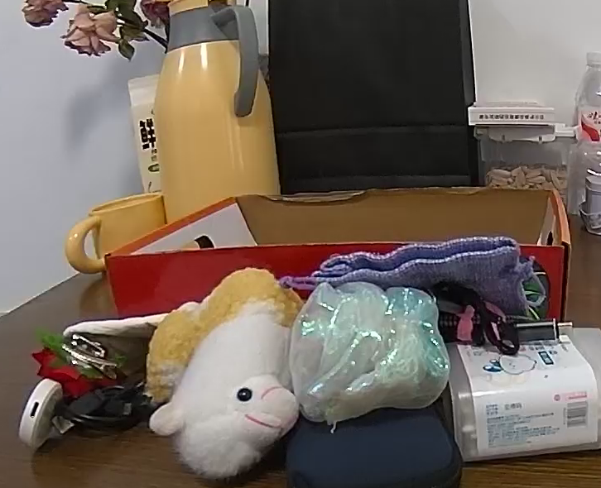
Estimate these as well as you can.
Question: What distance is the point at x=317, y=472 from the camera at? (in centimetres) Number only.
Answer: 23.0

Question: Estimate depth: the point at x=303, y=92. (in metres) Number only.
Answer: 0.782

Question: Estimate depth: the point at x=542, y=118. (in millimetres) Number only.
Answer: 643

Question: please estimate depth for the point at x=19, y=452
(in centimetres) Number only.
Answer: 32.5

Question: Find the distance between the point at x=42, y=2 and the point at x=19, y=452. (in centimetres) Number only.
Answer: 71.7

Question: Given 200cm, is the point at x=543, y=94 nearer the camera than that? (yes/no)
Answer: Yes.

